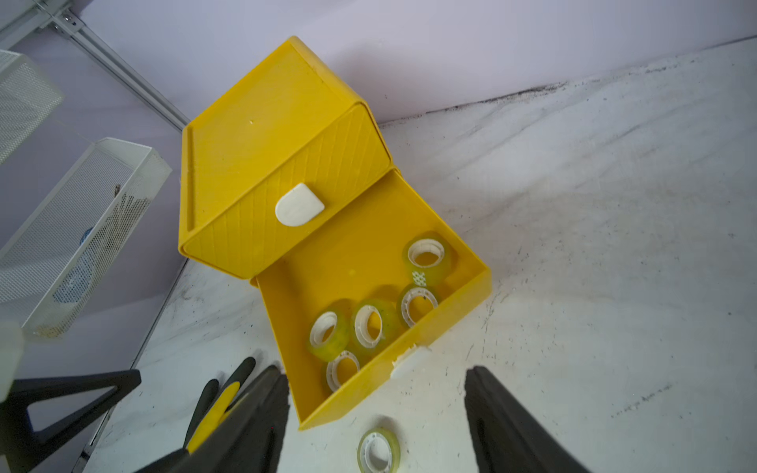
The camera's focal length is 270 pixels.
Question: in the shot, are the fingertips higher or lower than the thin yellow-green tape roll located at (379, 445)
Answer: higher

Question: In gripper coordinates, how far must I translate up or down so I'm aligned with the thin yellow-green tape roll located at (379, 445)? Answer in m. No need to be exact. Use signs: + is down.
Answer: 0.24

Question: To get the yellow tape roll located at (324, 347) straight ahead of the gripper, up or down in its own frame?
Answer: down

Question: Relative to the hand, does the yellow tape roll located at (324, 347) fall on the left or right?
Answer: left

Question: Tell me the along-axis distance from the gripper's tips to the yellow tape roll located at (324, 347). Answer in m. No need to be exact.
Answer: 0.11

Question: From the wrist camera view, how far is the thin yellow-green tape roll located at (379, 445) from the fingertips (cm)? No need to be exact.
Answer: 26

